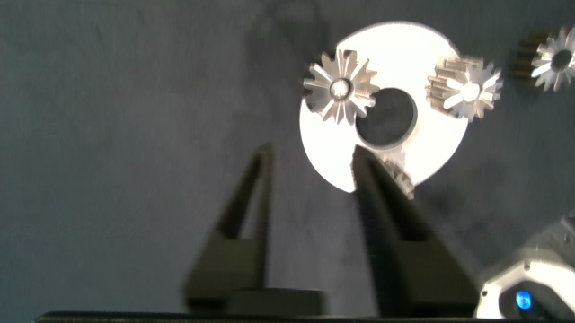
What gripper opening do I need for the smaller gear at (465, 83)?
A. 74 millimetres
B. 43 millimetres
B
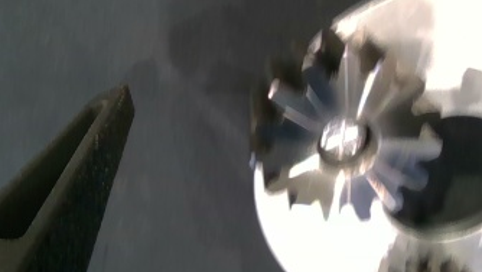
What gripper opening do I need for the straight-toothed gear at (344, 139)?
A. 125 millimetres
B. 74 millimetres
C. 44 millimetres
C
